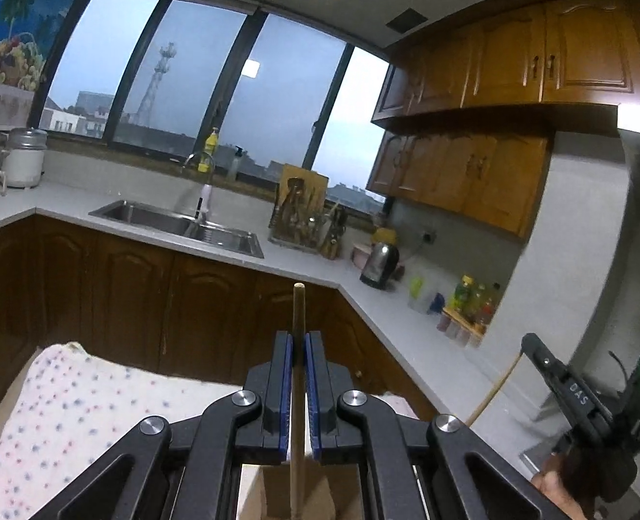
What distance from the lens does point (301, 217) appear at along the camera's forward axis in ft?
5.264

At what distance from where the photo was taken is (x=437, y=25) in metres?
1.140

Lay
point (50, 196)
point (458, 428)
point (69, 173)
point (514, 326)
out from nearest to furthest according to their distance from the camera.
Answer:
point (458, 428) < point (514, 326) < point (50, 196) < point (69, 173)

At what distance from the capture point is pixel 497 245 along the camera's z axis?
1.231 metres

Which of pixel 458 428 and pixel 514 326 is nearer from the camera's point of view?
pixel 458 428

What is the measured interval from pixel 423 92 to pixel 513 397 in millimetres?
1389

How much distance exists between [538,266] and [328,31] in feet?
6.033

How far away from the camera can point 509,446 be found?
0.461 metres

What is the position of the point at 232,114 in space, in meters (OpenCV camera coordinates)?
(-0.520, -0.894, 1.627)

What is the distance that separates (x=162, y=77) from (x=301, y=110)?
92.4 centimetres

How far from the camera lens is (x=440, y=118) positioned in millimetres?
1248

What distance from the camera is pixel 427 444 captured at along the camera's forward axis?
7.2 cm

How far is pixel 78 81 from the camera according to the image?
1185 mm

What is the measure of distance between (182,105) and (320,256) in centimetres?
124.8

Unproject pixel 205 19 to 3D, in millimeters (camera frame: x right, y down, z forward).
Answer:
(-699, -1551, 1356)

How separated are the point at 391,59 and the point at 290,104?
0.777 m

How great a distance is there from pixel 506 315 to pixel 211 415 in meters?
1.068

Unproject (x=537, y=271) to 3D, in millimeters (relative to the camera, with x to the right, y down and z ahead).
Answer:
(721, 36, 801)

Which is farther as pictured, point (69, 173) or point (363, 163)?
point (363, 163)

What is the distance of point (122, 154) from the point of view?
4.400 feet

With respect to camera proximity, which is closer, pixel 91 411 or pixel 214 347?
pixel 91 411

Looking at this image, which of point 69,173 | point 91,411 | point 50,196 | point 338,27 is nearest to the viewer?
point 91,411

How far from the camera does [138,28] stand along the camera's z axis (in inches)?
47.90
